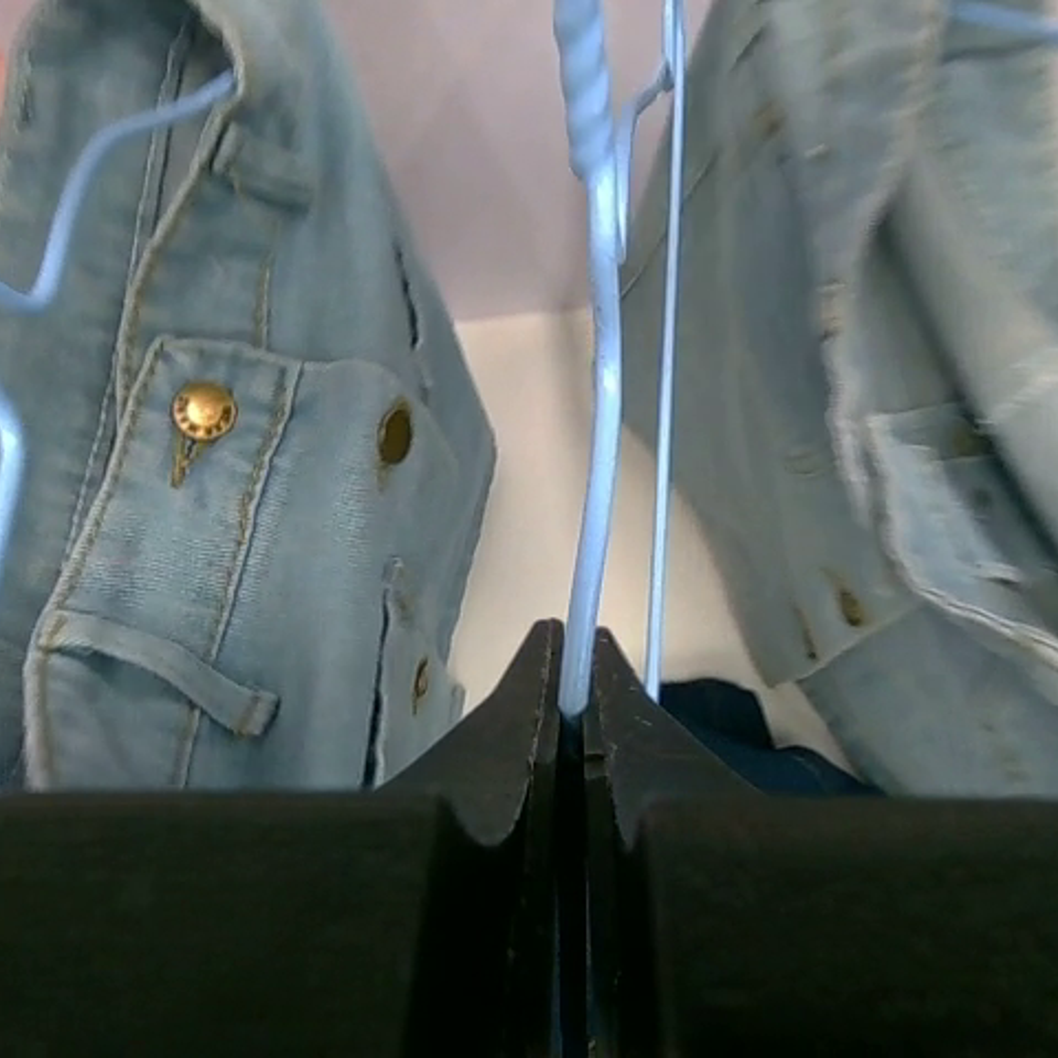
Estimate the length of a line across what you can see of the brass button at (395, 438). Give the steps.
True span ≈ 1.8 cm
Opposite edges: (395, 404), (395, 463)
Span in the image = 463 - 404 = 59 px
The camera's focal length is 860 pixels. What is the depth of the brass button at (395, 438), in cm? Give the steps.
Distance from the camera = focal length * true span / span in the image = 860 * 1.8 / 59 = 26.2 cm
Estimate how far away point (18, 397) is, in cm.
23.5
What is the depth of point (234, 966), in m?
0.03
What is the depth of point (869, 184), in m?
0.23
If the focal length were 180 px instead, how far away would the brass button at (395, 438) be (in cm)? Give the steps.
Distance from the camera = focal length * true span / span in the image = 180 * 1.8 / 59 = 5.5 cm
